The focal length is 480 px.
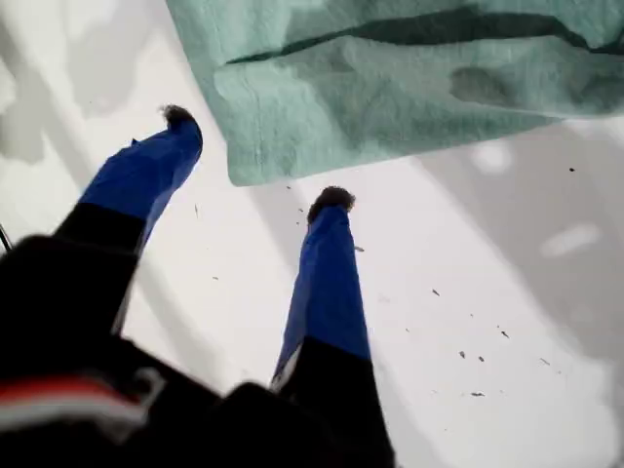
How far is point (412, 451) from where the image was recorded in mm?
311

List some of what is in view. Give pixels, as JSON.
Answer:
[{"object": "desk", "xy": [487, 292]}, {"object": "tshirt", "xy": [409, 88]}]

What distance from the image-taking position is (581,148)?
0.165 meters

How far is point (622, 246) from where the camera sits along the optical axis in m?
0.175

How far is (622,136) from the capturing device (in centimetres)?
15.5
